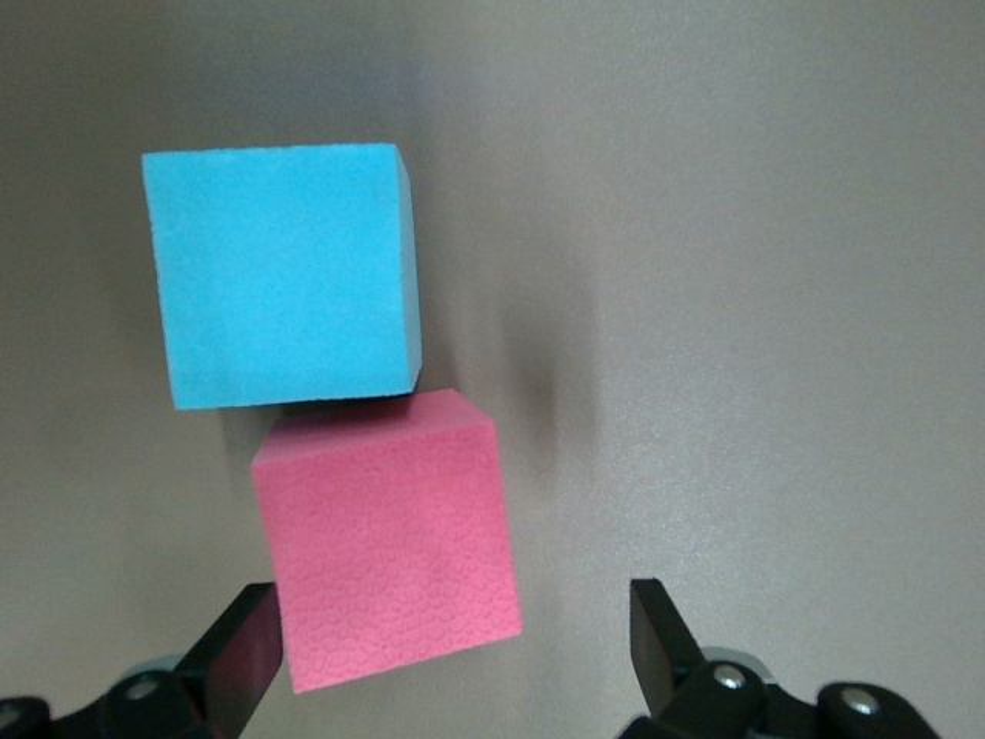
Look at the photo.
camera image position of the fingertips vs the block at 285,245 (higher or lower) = Lower
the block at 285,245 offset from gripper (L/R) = Left by 4 centimetres
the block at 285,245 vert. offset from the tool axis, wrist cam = Up by 9 centimetres
